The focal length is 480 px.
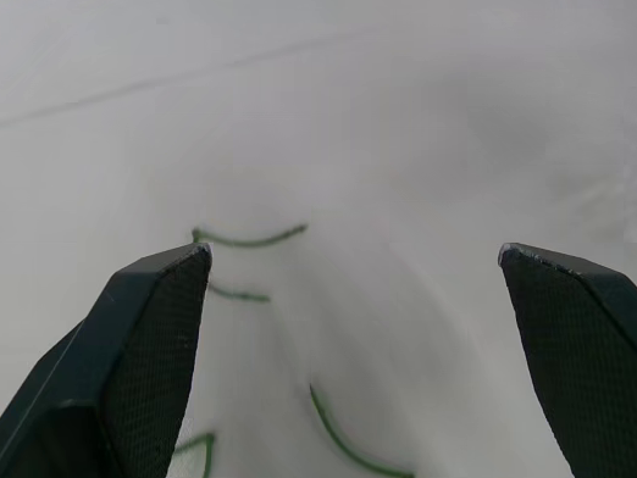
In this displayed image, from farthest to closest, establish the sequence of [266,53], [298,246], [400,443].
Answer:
[266,53]
[298,246]
[400,443]

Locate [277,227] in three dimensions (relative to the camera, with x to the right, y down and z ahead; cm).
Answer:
(-1.8, -0.5, 21.0)

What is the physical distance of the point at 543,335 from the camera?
0.281ft

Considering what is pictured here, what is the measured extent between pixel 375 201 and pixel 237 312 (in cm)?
8.5

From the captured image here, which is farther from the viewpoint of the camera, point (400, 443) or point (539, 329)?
point (400, 443)

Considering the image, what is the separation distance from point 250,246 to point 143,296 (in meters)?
0.132

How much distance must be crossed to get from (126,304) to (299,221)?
0.483 ft

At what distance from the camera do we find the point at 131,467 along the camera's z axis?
64 millimetres

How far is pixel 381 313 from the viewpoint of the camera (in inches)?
7.80

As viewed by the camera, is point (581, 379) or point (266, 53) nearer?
point (581, 379)

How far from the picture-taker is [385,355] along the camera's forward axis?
18.9cm

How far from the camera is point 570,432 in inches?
3.04

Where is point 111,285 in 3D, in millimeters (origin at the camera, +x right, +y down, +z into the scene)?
(-32, 7, 73)

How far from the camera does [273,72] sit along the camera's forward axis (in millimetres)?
261

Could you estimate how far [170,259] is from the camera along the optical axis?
87 millimetres

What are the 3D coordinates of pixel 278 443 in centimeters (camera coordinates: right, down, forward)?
(-1.3, 6.9, 16.4)

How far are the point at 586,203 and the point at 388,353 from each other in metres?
0.145

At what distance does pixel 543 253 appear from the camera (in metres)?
0.092

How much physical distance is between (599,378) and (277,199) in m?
0.163

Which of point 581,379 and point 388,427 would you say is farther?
point 388,427

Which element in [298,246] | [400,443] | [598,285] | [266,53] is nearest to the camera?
[598,285]

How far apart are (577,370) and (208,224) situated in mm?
157

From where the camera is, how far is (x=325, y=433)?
17.0cm
